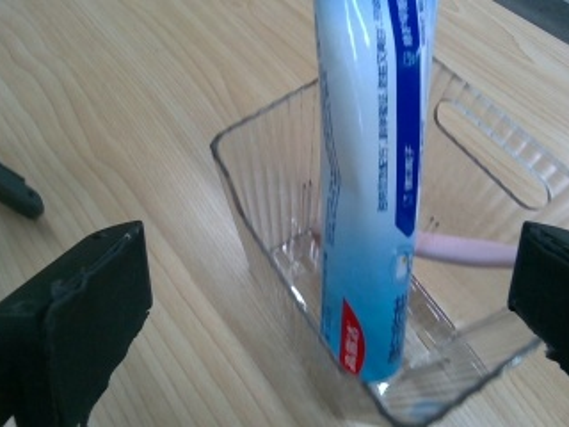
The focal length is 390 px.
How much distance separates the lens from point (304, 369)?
19.8cm

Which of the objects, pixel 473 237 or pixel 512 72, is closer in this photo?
pixel 473 237

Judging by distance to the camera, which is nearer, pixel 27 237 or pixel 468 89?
pixel 468 89

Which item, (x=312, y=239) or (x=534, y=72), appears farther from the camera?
(x=534, y=72)

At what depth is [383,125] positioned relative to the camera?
5.16 inches

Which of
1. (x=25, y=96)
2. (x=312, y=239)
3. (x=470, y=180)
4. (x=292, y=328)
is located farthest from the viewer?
(x=25, y=96)

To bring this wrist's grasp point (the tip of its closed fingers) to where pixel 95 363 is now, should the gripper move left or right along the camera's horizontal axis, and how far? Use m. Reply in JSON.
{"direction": "left", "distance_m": 0.045}

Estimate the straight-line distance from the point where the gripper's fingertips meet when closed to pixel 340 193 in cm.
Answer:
3.6

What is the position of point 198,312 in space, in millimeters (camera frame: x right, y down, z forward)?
(-47, 54, 213)

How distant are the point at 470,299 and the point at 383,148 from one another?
0.130 m

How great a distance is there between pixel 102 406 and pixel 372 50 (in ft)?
0.656

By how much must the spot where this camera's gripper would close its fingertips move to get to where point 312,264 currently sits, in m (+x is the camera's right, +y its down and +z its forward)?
(0.004, 0.023, 0.114)

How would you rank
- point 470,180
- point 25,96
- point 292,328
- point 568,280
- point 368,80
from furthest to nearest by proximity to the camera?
point 25,96 > point 292,328 > point 470,180 > point 368,80 > point 568,280

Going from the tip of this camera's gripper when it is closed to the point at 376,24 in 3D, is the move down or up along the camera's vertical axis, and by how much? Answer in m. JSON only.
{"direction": "up", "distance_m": 0.068}

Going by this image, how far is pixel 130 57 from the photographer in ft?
1.047

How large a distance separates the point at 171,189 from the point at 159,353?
102 mm

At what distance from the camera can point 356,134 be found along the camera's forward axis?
0.133 m

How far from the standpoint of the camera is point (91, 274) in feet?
0.222

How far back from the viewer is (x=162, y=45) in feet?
1.072

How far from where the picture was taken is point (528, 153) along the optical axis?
137 mm

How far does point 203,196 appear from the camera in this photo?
251 millimetres

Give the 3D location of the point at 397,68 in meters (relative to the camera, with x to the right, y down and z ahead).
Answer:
(0.037, -0.048, 0.127)

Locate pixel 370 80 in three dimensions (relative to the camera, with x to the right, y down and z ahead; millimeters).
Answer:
(29, -44, 128)

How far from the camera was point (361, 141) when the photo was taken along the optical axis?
13.3cm

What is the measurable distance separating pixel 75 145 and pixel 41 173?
29 millimetres

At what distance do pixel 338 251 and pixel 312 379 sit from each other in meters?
0.083

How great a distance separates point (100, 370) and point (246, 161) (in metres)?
0.101
